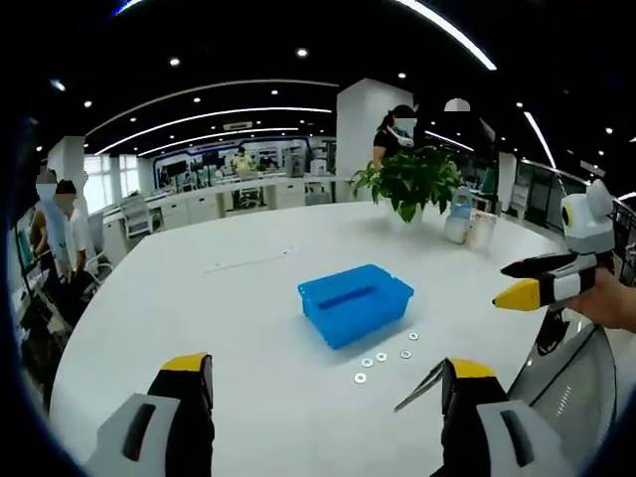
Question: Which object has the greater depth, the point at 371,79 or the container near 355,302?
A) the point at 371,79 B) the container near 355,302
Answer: A

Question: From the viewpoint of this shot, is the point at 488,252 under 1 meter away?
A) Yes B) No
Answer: A

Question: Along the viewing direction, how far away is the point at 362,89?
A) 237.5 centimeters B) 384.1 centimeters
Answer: A

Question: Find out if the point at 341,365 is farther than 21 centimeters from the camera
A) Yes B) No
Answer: A

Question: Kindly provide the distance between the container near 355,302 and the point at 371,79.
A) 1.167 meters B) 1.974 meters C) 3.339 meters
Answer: C

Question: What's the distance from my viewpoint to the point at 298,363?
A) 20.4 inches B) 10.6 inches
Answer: B

